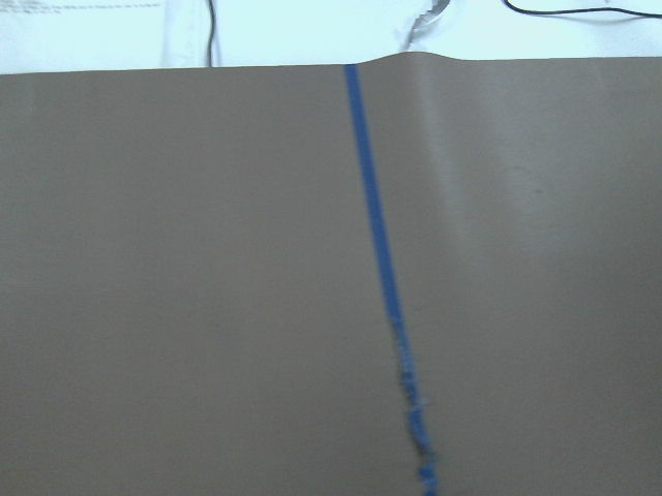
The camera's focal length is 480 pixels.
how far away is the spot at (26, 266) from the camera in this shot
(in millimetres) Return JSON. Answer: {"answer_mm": 341}
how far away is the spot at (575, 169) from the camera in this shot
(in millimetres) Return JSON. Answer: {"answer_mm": 357}
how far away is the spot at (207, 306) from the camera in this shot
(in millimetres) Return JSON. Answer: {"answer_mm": 330}
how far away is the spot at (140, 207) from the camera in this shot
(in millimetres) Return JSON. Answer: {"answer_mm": 354}
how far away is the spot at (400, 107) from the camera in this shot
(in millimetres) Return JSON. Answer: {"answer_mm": 377}
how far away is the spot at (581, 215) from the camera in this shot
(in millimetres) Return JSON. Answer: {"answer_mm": 346}
